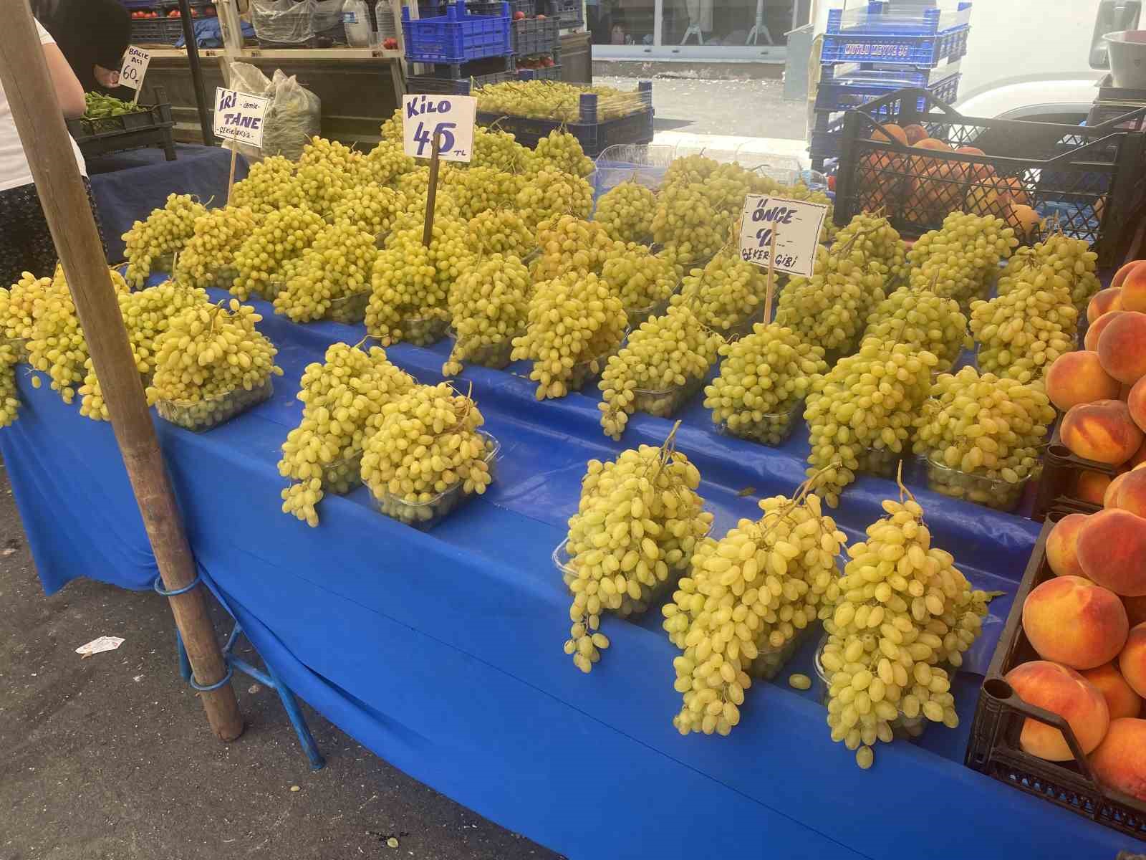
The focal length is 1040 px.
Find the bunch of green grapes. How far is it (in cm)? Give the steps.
Pixel: (897, 632)
Edges: (867, 767), (917, 504)
Size in pixels = sqrt((917 - 867)^2 + (767 - 504)^2) = 268 px
Actual size ≈ 23.5 cm
Depth = focal length * actual size / size in pixels = 1040 * 23.5 / 268 = 91.2 cm
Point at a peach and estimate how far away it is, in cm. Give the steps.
Pixel: (1075, 622)
Edges: (1023, 603), (1126, 640)
Size in pixels = sqrt((1126 - 1023)^2 + (640 - 603)^2) = 109 px
Actual size ≈ 9.0 cm
Depth = focal length * actual size / size in pixels = 1040 * 9.0 / 109 = 85.9 cm
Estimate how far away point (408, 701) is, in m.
1.36
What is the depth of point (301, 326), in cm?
164.9
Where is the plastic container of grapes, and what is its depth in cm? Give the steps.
Pixel: (439, 502)
Edges: (391, 519), (500, 452)
Size in pixels = sqrt((500 - 391)^2 + (519 - 452)^2) = 128 px
Actual size ≈ 15.2 cm
Depth = focal length * actual size / size in pixels = 1040 * 15.2 / 128 = 123.5 cm
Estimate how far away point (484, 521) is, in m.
1.25
